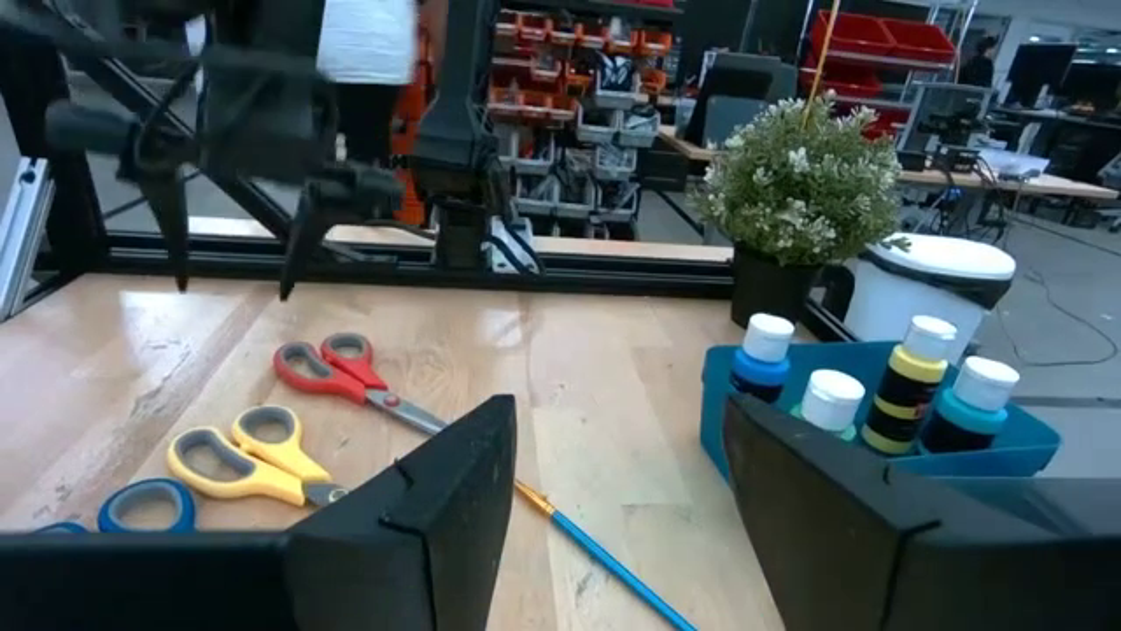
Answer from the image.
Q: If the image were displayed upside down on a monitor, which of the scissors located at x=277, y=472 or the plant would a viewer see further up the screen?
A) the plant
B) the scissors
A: B
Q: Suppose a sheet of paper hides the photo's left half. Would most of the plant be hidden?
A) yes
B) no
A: B
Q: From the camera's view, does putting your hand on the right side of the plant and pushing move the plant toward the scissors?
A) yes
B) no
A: A
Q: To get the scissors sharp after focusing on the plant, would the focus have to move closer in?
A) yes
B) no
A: A
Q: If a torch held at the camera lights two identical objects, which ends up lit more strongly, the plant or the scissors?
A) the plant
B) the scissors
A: B
